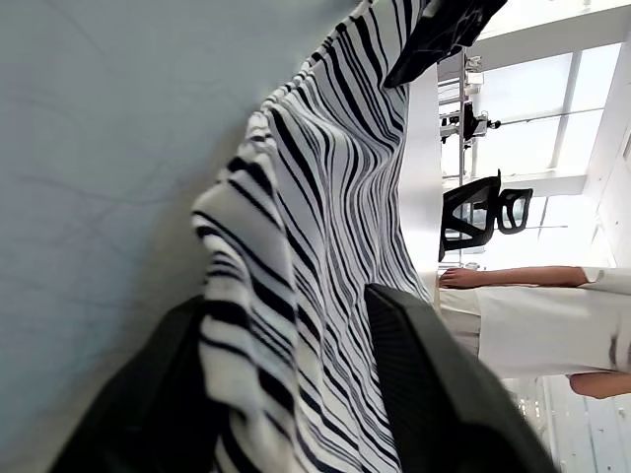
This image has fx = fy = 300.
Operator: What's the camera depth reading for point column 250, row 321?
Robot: The depth is 8 centimetres.
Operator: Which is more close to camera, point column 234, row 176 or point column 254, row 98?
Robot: Point column 234, row 176 is nearer.
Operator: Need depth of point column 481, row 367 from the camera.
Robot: 6 centimetres from the camera.
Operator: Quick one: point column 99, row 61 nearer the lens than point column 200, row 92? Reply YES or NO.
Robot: YES
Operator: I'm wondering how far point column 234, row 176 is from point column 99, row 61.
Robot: Close to 4 centimetres.
